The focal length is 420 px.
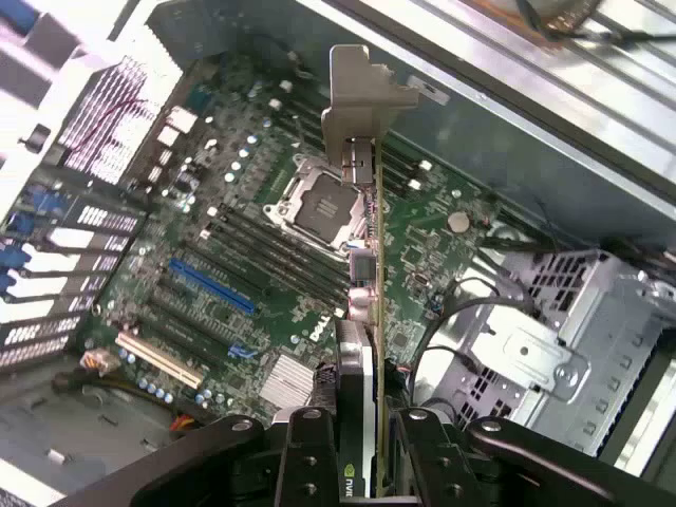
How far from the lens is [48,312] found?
0.34 m

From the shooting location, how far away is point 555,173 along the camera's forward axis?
299 mm

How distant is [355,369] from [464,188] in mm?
305

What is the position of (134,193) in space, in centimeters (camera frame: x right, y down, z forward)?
(-19.1, -6.1, 39.0)

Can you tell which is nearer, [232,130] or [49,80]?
[49,80]

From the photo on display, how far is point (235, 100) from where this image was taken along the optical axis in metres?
0.39

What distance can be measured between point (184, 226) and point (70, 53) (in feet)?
0.54

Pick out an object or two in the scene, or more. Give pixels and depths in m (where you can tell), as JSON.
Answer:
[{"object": "motherboard", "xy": [423, 248], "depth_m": 0.393}, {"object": "gpu", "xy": [365, 316]}]

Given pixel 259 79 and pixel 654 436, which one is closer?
pixel 654 436

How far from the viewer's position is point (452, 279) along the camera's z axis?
0.39m

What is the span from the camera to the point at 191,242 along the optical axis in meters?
0.39

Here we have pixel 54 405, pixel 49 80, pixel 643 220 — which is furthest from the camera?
pixel 54 405

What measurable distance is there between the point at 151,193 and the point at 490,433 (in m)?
0.38

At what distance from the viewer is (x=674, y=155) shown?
25.7 centimetres

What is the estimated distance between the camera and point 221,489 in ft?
0.30

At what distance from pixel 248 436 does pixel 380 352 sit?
2.12 inches

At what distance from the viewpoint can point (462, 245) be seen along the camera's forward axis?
15.48 inches

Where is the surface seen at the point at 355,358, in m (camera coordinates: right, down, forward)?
(0.006, 0.033, 0.135)
